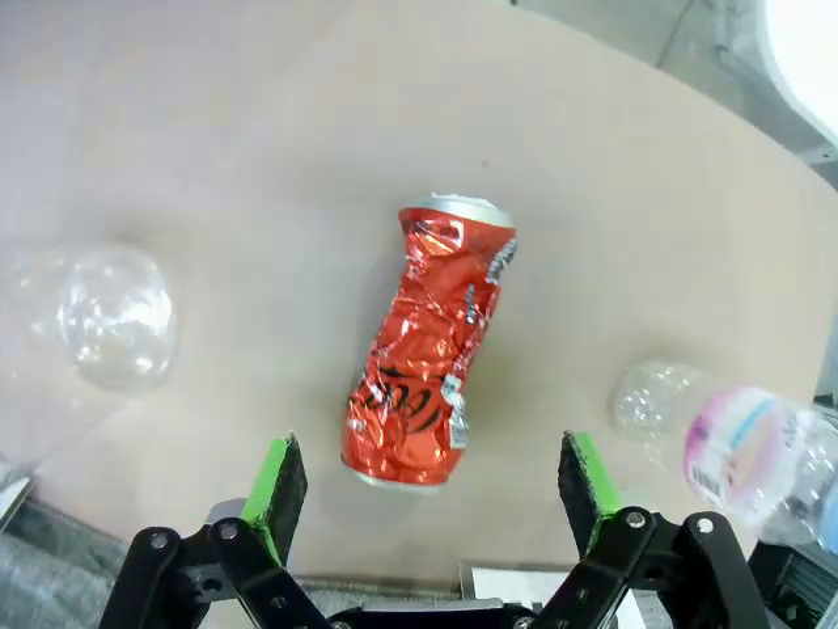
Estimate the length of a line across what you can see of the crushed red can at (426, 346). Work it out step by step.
True span ≈ 12.3 cm
Endpoints: (392, 484), (463, 196)
Span in the image = √((463 − 392)² + (484 − 196)²) = 297 px
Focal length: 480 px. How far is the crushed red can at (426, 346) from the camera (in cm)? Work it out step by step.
Distance from the camera = focal length × true span ÷ span in the image = 480 × 12.3 ÷ 297 = 19.9 cm
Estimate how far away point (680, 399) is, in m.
0.20
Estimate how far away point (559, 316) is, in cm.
24.4
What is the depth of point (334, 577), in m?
0.25
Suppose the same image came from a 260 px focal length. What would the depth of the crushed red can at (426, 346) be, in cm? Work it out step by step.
Distance from the camera = focal length × true span ÷ span in the image = 260 × 12.3 ÷ 297 = 10.8 cm
